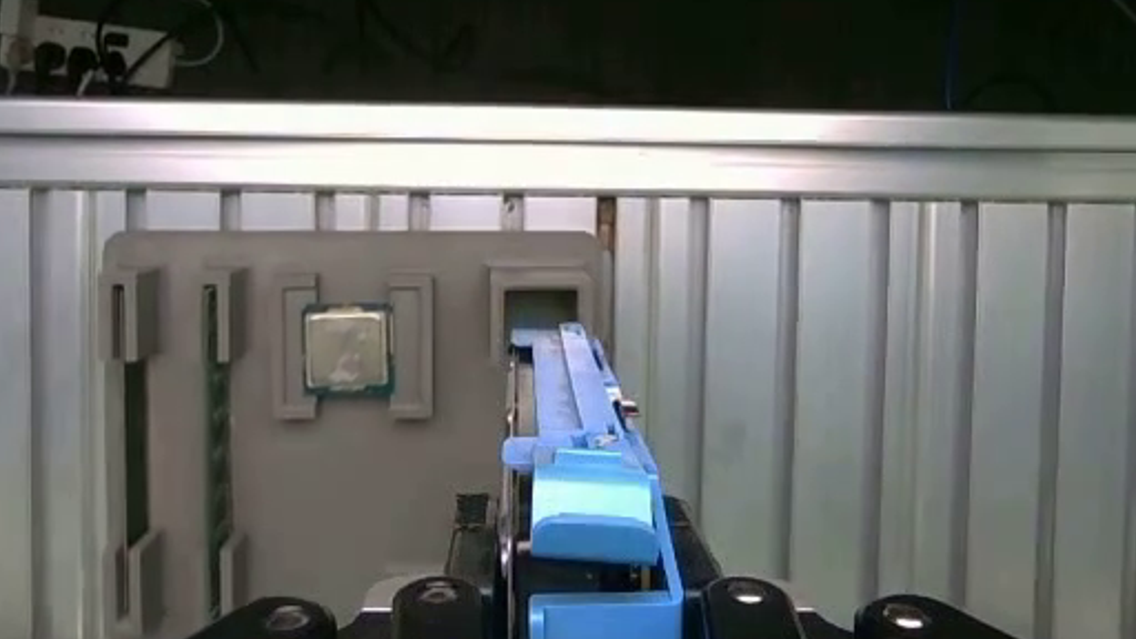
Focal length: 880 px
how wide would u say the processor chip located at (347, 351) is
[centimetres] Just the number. 3
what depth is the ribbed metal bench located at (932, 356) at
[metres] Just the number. 0.38
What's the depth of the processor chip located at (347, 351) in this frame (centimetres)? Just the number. 35
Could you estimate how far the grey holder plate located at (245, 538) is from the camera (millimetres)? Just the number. 363
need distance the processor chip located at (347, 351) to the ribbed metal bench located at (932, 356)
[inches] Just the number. 10
